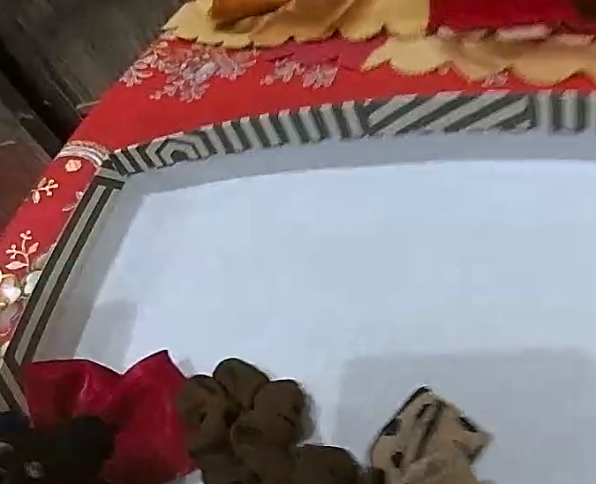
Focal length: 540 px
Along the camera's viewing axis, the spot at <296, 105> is 32.0 cm out.
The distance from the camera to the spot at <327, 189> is 25.2 cm.
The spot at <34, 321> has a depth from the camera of 23.9 cm.
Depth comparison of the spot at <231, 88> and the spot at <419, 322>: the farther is the spot at <231, 88>.
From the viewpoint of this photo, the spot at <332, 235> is 23.3 cm away.
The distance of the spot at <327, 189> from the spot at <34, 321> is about 15.1 cm.
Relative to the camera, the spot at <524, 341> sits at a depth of 17.0 cm.
